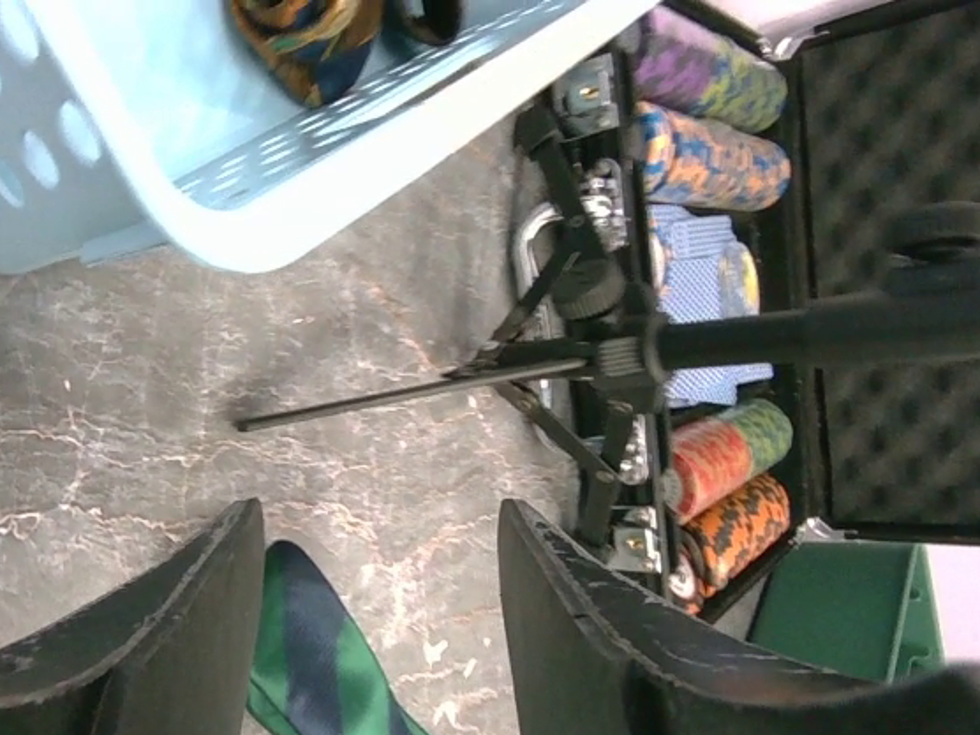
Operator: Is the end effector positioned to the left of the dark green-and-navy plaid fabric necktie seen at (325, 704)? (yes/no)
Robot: No.
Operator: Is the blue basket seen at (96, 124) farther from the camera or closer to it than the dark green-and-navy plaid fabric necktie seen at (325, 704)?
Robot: Closer.
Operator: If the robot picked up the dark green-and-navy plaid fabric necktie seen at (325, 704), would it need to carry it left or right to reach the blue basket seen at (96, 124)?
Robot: Left.
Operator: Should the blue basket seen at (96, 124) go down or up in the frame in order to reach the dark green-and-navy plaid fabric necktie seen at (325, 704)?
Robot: Down.
